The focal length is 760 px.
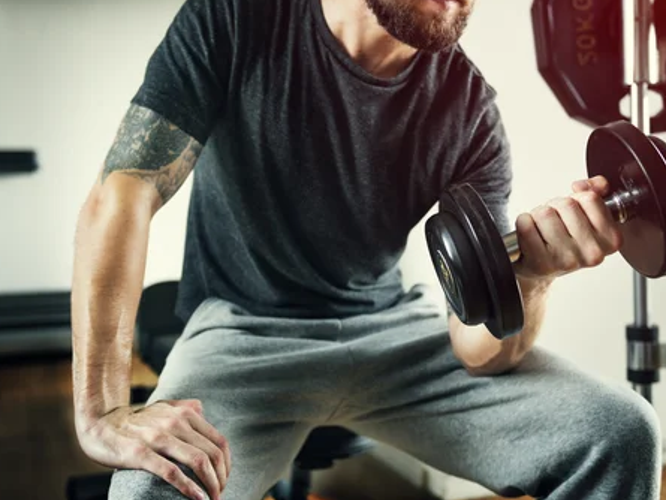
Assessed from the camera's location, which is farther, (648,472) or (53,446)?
(53,446)

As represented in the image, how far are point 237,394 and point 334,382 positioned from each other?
146mm

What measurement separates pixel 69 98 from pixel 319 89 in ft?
2.56

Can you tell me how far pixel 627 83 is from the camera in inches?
43.4

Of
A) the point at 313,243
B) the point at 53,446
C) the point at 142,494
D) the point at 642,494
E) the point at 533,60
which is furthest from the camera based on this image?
the point at 53,446

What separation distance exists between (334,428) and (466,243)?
44cm

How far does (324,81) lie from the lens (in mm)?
1068

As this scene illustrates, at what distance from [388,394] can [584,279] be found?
52 centimetres

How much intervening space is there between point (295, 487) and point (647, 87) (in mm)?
912

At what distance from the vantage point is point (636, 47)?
110 centimetres

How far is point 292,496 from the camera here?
143 centimetres

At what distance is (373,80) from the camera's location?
3.53 feet

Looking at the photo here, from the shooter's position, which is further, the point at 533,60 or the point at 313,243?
the point at 533,60

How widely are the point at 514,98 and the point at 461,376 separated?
554 millimetres

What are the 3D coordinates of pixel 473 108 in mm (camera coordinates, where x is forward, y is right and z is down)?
(1121, 206, -207)

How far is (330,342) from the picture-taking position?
108cm

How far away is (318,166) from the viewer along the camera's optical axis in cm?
107

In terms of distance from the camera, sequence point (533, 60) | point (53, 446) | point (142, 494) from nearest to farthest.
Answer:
point (142, 494) → point (533, 60) → point (53, 446)

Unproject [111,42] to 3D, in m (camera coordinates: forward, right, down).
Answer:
(1.36, -0.39, -0.37)

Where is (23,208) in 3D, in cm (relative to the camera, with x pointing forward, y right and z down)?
(182, -74, -10)

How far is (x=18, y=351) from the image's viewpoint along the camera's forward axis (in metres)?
1.80

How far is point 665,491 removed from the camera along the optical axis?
4.89 ft
